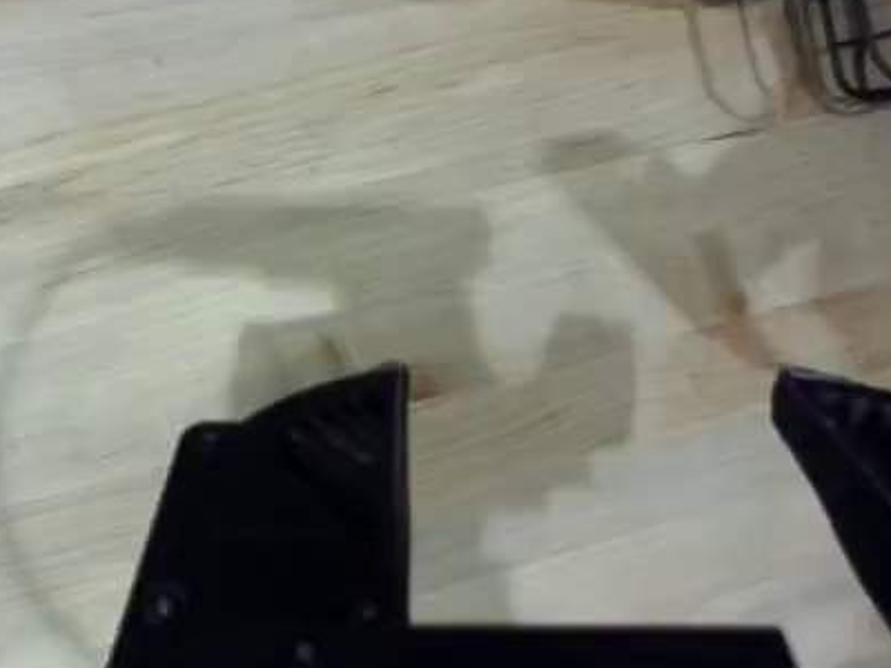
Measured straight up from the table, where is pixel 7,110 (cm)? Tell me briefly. Its height is 0.0 cm.
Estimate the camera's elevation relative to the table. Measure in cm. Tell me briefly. It's 38.4 cm up.
